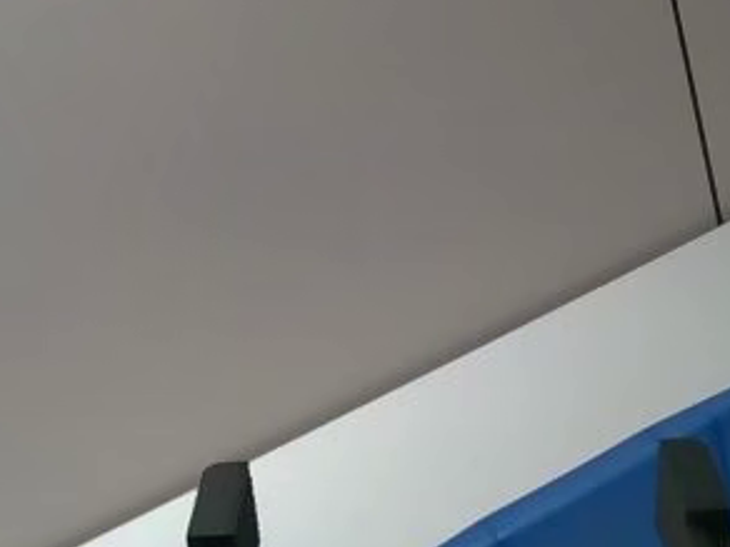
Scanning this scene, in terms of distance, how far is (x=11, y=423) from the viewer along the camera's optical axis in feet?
1.77

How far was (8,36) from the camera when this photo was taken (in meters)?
0.48

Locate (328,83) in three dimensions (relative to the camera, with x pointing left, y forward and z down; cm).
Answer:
(2.0, 54.1, -10.6)

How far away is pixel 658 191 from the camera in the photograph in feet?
2.10

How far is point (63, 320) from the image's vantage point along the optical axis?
0.53 m

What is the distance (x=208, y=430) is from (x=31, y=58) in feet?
0.76

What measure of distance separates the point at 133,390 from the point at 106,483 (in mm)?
55

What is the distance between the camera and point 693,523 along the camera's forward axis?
0.576ft

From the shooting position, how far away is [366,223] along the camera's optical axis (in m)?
0.57

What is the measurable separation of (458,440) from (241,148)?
0.645 ft

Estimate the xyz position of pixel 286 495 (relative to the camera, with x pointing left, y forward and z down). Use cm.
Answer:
(4.2, 54.8, 11.7)

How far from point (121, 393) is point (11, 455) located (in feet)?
0.21

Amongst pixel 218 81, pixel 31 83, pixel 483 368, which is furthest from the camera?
pixel 483 368

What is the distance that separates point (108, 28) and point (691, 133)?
1.232 ft

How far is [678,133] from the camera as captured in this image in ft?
2.08

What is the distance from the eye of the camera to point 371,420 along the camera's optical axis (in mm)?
586

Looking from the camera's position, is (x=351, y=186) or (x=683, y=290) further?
(x=683, y=290)

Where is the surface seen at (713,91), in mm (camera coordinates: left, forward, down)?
(-230, 633, -120)

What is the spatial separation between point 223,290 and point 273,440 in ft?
0.33

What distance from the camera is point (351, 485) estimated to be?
537 mm

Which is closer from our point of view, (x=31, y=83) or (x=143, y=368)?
(x=31, y=83)

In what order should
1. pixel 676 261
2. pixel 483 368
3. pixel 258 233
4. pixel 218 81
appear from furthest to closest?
pixel 676 261 → pixel 483 368 → pixel 258 233 → pixel 218 81

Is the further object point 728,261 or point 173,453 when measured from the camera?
point 728,261
